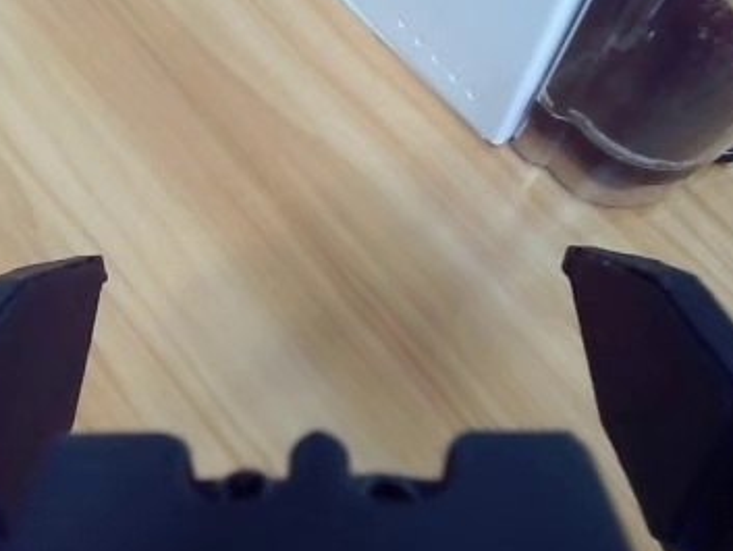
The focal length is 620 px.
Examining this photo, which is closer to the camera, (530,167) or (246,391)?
(246,391)

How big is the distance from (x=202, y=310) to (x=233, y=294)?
16 millimetres

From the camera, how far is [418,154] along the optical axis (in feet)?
0.961

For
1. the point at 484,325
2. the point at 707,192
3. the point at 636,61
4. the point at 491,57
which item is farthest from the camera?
the point at 707,192

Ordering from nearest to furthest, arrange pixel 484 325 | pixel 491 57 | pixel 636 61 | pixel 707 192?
pixel 636 61 < pixel 491 57 < pixel 484 325 < pixel 707 192

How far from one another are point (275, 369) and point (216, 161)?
0.103 meters

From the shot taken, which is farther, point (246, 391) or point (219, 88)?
point (219, 88)

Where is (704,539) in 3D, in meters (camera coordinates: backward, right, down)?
(-0.087, 0.046, 0.036)

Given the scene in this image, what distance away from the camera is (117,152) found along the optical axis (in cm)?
28.7

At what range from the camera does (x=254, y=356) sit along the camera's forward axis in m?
0.263

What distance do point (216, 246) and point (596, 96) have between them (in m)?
0.165

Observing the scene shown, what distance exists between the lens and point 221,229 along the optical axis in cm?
27.9

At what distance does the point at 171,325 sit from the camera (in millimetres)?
265

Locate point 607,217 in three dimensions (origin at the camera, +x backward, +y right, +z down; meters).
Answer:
(-0.287, 0.107, -0.026)

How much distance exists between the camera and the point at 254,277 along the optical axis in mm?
273

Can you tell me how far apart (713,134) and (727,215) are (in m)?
0.078

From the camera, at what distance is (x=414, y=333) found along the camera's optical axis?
26.9 cm

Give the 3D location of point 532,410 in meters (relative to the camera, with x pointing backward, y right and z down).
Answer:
(-0.262, 0.069, 0.056)

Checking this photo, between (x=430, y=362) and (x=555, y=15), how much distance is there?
139 millimetres

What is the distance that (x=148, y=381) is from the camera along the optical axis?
0.258 meters

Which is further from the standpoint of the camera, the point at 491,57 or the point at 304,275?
the point at 304,275

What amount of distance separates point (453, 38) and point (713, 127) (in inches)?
4.03

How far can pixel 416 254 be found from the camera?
27.9cm
